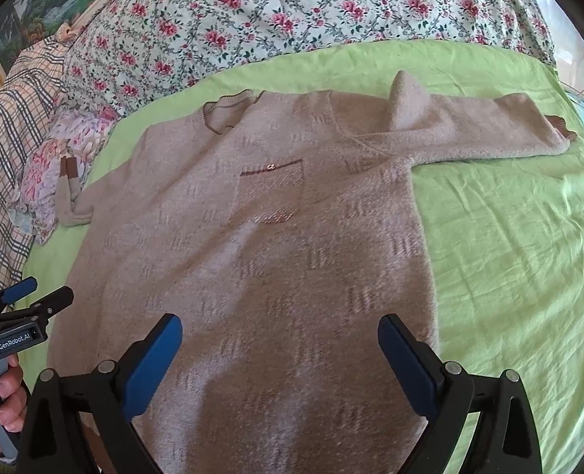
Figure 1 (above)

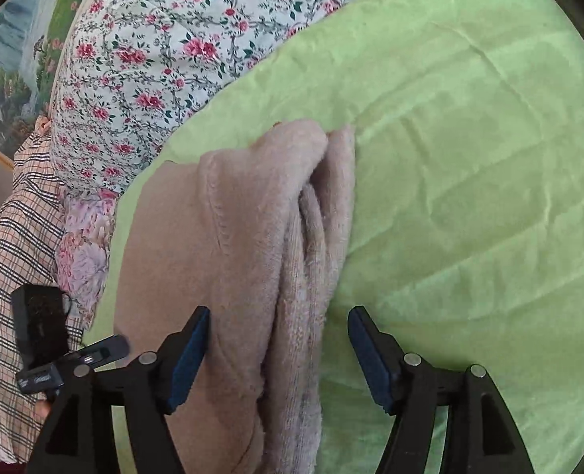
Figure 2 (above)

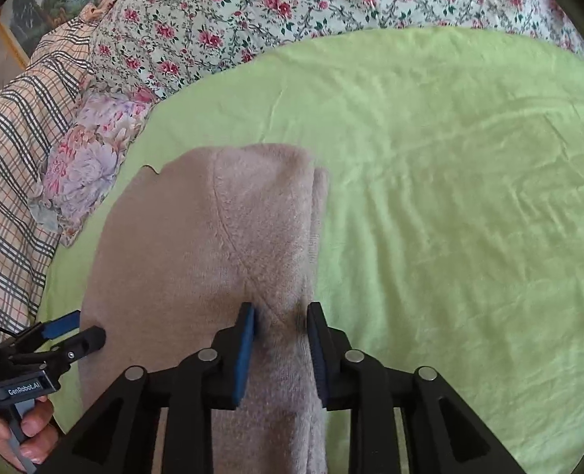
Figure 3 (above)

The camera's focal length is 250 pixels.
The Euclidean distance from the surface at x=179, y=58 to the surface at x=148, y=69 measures 0.110 meters.
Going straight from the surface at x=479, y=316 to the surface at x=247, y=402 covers 0.141 meters.
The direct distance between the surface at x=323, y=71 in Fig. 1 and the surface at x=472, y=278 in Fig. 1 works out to 0.422 meters.
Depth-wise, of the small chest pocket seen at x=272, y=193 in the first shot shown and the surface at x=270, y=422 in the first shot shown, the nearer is the surface at x=270, y=422 in the first shot shown.
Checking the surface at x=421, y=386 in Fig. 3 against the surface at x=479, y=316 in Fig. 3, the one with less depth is the surface at x=421, y=386 in Fig. 3.
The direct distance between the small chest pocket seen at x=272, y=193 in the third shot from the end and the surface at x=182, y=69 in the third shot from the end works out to 0.474 meters.
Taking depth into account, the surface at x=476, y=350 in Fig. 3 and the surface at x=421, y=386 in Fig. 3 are 0.077 meters apart.
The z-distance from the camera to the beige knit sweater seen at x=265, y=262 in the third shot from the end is 0.205 meters.
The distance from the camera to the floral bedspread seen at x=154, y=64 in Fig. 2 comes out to 0.285 meters.
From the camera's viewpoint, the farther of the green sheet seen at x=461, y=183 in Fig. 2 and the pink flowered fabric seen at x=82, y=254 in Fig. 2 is the pink flowered fabric.
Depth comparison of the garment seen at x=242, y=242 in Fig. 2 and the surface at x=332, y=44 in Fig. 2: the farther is the surface at x=332, y=44 in Fig. 2.
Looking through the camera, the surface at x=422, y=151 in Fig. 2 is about 0.130 meters away.
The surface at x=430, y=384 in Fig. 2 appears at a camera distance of 0.059 meters.
